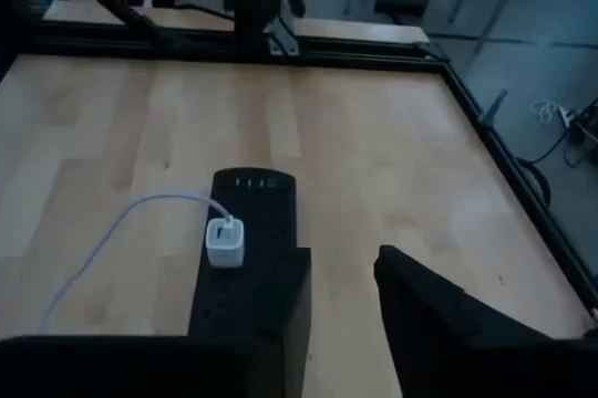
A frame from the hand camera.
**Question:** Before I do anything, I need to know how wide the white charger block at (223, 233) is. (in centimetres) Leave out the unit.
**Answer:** 3

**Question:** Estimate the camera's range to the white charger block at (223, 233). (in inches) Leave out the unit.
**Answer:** 13

